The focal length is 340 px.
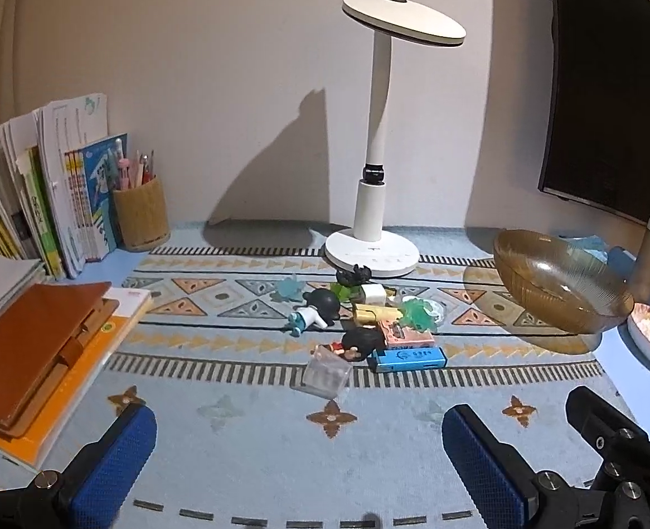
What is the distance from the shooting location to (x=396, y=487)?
8.78 inches

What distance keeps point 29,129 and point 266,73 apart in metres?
0.396

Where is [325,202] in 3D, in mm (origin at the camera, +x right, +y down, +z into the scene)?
(1, -117, 636)

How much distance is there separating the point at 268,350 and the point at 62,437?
23.8cm

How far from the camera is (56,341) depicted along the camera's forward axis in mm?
272

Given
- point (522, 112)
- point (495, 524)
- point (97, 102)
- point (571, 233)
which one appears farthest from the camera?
point (571, 233)

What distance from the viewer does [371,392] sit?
31.5 centimetres

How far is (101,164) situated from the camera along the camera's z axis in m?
0.487

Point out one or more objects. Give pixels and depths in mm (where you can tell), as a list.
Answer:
- amber bowl (560, 284): 530 mm
- lamp (376, 248): 561 mm
- clear box (321, 376)
- pink box (407, 337): 361 mm
- patterned mat (245, 437): 258 mm

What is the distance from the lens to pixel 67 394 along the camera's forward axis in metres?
0.246

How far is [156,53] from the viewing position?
485 millimetres

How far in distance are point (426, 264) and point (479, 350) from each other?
209 mm

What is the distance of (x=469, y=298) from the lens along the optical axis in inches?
18.78

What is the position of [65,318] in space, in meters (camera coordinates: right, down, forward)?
(-0.294, 0.053, 0.305)

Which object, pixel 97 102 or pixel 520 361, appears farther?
pixel 97 102

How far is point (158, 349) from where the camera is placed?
0.343m

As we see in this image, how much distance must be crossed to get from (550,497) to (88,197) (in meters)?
0.626

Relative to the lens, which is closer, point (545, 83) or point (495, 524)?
point (495, 524)
